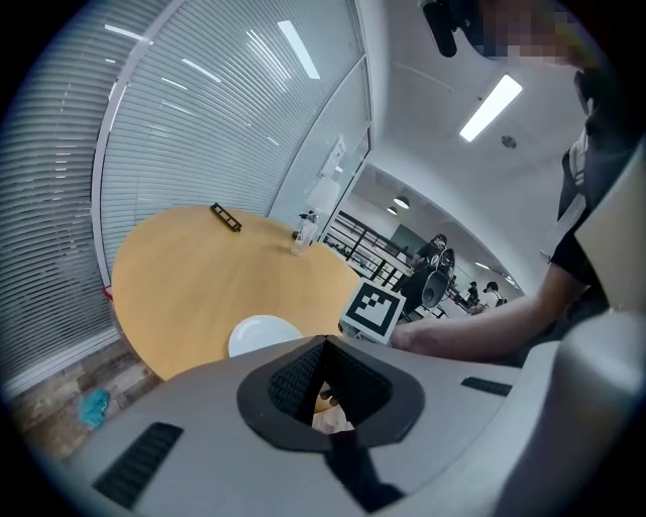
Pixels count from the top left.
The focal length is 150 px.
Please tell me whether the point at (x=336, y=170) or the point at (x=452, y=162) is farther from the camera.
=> the point at (x=452, y=162)
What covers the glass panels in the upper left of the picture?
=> Horizontal blinds
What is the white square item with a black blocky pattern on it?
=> A printed fiducial marker
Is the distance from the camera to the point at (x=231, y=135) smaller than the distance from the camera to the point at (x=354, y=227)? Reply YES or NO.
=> YES
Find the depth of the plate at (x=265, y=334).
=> 28 cm
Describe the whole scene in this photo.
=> A wide-angle view shows an indoor office-like room with a light wooden table holding a few items, next to glass panels with closed blinds. A person in dark clothing is on the right with an arm reaching forward, and shelves and more people are visible in the background. Part of a grey device fills the bottom of the picture.
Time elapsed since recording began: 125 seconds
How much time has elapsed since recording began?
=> 125 seconds
